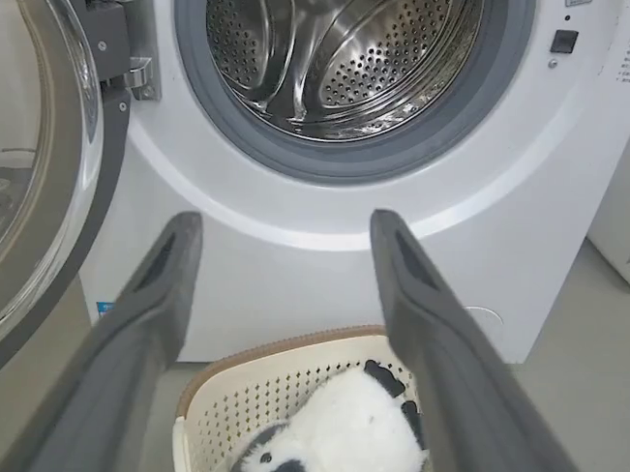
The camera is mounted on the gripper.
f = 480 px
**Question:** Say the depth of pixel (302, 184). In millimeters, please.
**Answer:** Somewhere near 528 millimeters.

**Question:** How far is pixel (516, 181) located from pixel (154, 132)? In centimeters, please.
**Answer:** About 39.3 centimeters.

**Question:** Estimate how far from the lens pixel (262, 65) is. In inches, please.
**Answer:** I'd estimate 31.7 inches.

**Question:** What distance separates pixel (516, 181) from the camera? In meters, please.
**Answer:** Its depth is about 0.526 meters.

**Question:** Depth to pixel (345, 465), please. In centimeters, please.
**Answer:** Maybe 48.6 centimeters.

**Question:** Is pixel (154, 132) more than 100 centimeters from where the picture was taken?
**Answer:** No.

